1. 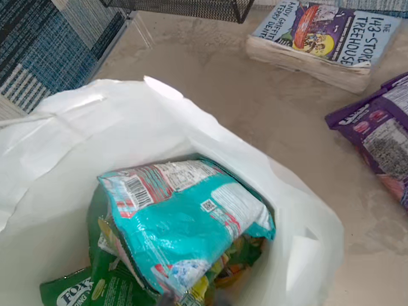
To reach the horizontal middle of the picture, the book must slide left.
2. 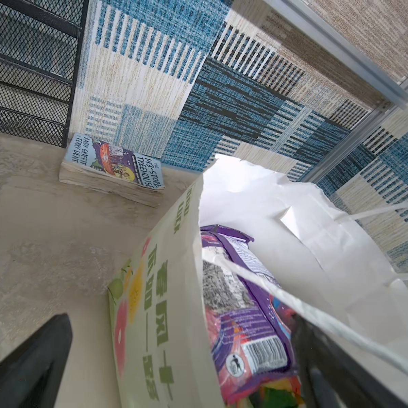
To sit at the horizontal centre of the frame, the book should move right.
